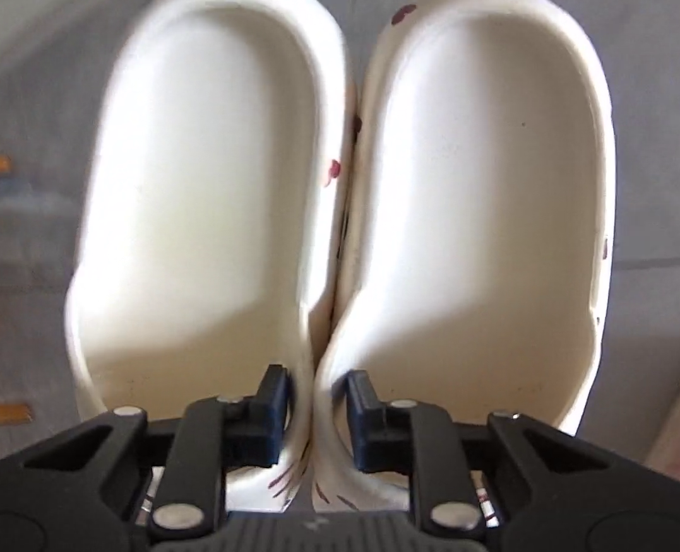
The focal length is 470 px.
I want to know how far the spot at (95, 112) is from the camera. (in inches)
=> Roughly 24.0 in from the viewpoint.
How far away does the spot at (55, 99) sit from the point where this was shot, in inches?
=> Close to 26.0 in.
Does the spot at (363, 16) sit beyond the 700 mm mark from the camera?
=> No.
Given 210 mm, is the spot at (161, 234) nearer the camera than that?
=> Yes.
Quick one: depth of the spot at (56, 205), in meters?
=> It's about 0.650 m away.
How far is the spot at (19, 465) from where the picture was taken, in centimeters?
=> 6.1 cm.
